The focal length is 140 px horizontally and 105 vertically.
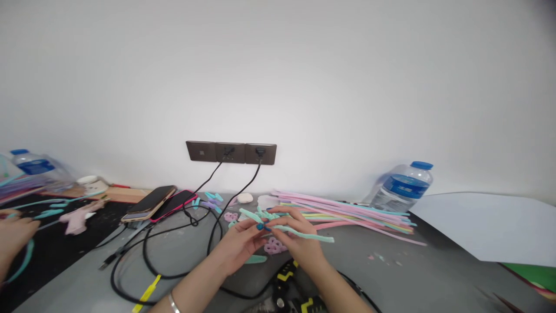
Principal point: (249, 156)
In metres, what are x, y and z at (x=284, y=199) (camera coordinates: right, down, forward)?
(0.110, 0.176, 0.420)

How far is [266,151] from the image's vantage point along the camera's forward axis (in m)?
0.368

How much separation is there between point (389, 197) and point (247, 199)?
1.302 feet

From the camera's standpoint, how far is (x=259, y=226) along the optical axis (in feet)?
0.838

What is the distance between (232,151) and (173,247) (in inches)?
13.15

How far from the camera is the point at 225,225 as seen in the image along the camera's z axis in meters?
0.365

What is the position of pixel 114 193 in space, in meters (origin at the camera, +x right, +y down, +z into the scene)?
(-0.518, 0.184, 0.522)

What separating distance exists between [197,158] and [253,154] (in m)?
0.173

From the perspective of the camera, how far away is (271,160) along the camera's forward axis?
0.379 meters

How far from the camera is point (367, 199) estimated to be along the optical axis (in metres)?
0.438

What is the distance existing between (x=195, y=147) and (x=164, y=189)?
30.4 cm

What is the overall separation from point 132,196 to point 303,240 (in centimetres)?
57.8

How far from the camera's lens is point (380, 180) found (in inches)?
15.63

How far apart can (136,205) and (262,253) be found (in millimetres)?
438

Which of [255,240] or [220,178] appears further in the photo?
[220,178]

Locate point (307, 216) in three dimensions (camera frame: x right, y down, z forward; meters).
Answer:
(0.162, 0.216, 0.373)

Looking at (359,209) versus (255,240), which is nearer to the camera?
(255,240)

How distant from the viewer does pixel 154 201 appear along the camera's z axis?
465 mm

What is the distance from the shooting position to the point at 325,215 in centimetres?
36.6

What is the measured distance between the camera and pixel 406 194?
1.092 ft
